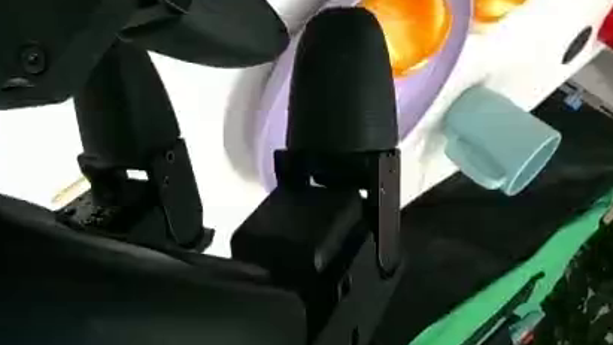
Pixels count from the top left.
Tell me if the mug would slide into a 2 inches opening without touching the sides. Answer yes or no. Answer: no
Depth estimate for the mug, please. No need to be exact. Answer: 22 inches
